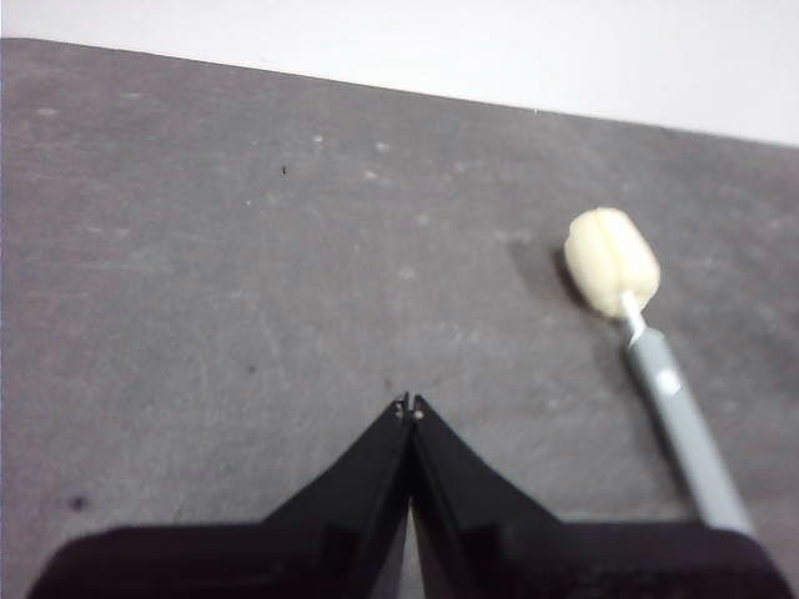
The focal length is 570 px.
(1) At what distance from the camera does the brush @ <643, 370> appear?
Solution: 34.2 centimeters
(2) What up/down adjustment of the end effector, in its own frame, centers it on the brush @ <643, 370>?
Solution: down by 8.7 centimeters
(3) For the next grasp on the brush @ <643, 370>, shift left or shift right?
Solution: right
